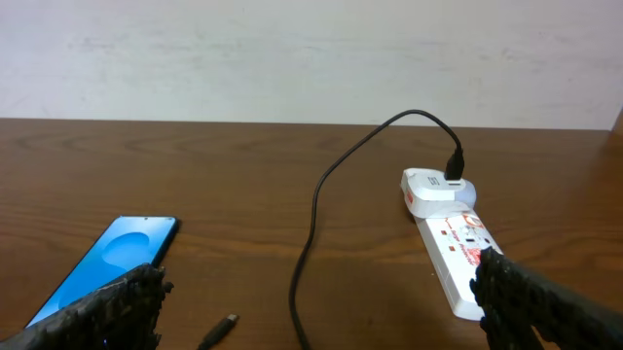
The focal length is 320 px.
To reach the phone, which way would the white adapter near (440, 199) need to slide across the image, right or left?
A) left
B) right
A)
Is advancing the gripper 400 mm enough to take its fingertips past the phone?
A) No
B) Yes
B)
